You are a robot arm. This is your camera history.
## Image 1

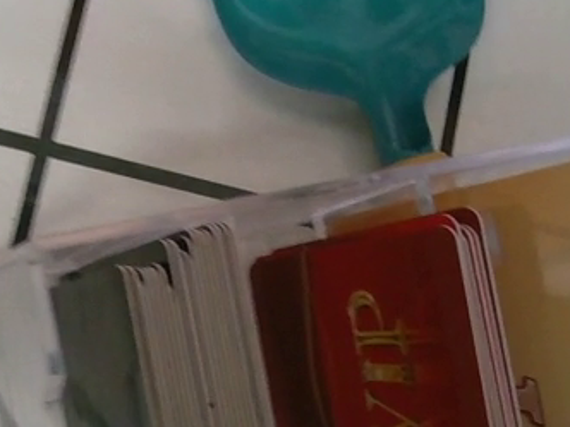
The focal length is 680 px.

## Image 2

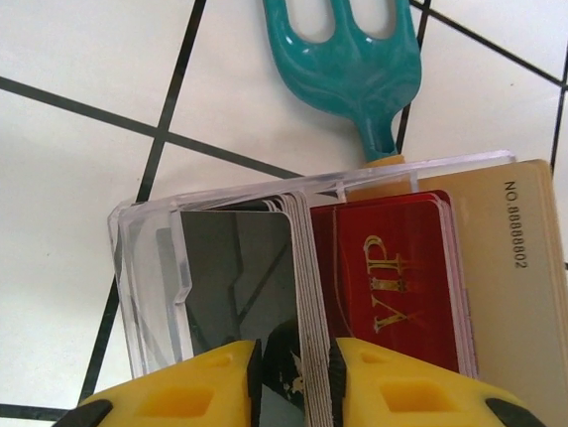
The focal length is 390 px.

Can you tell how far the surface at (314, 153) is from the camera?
Roughly 16.4 centimetres from the viewpoint.
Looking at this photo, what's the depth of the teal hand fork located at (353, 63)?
I'd say 16.7 centimetres.
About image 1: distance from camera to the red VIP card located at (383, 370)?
I'd say 11.5 centimetres.
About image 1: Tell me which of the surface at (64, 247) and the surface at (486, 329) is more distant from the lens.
The surface at (64, 247), I'd say.
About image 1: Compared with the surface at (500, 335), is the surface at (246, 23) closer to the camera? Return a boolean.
False
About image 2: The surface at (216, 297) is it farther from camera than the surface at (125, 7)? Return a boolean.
False
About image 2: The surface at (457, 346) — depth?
Approximately 9.8 centimetres.
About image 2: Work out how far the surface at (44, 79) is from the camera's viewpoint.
13.1 centimetres or so.
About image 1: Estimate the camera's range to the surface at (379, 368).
That's 11.5 centimetres.
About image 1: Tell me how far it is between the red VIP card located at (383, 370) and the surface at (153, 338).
About 4.0 centimetres apart.
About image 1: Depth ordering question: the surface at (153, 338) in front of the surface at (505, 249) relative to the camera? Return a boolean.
True
